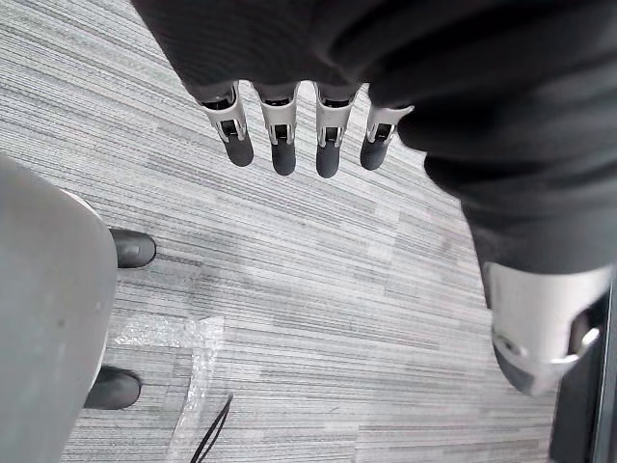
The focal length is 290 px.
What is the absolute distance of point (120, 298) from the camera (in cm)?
53.7

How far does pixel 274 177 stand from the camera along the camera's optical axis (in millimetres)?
668

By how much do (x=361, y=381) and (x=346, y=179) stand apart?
51.9cm

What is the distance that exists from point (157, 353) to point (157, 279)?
141 mm

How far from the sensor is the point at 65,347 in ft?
0.47

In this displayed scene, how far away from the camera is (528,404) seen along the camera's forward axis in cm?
107.4

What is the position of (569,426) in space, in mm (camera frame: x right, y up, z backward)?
(956, -712, -1111)

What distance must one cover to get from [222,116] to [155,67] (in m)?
0.59

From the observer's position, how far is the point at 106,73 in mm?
534

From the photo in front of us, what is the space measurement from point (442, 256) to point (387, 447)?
55.0 centimetres

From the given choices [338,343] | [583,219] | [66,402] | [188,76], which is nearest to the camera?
[583,219]

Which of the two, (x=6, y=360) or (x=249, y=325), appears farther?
(x=249, y=325)

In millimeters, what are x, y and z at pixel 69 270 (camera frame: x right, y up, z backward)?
(-125, -16, -149)

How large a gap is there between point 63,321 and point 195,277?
467 mm

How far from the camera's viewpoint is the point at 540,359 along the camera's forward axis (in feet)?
0.32

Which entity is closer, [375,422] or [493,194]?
[493,194]

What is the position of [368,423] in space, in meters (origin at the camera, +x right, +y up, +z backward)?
(0.132, -0.475, -0.761)

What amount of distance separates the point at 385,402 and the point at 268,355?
14.35 inches

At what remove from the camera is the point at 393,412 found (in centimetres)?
79.7

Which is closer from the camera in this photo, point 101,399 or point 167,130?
point 101,399

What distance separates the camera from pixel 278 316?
2.181ft

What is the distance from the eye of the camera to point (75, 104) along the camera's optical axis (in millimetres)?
514

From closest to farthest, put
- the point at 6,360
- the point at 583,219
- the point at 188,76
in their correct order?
the point at 583,219
the point at 188,76
the point at 6,360
